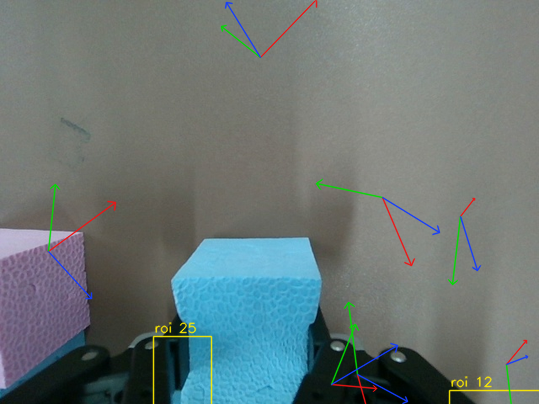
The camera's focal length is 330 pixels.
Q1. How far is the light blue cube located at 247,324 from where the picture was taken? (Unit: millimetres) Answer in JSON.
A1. {"value_mm": 133}

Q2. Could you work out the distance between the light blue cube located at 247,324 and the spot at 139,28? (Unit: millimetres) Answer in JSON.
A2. {"value_mm": 163}

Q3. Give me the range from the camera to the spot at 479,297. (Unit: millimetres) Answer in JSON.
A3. {"value_mm": 179}

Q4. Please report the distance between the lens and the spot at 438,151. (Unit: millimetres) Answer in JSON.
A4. {"value_mm": 171}

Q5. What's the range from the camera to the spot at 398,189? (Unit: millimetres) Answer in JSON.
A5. {"value_mm": 176}

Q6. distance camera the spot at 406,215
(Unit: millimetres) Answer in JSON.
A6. {"value_mm": 177}

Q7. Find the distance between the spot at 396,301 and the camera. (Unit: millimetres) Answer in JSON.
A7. {"value_mm": 183}

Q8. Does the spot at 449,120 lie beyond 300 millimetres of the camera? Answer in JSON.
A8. {"value": false}

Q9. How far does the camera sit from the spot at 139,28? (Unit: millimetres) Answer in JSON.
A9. {"value_mm": 175}

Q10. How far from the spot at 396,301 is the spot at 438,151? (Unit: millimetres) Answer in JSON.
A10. {"value_mm": 86}

